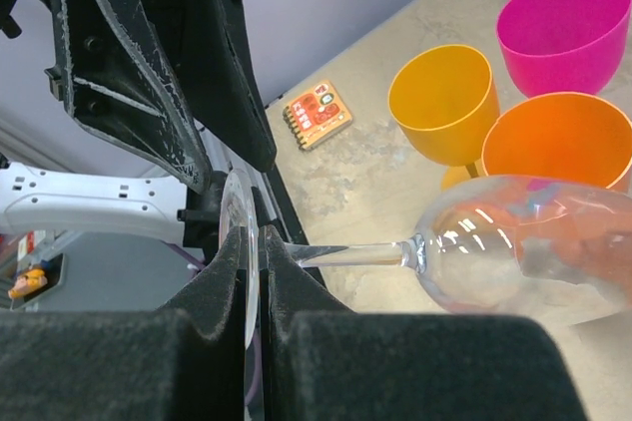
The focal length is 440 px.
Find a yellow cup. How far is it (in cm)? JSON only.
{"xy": [441, 94], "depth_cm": 39.4}
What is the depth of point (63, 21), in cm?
18.1
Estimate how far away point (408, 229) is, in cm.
48.0
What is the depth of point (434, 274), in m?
0.18
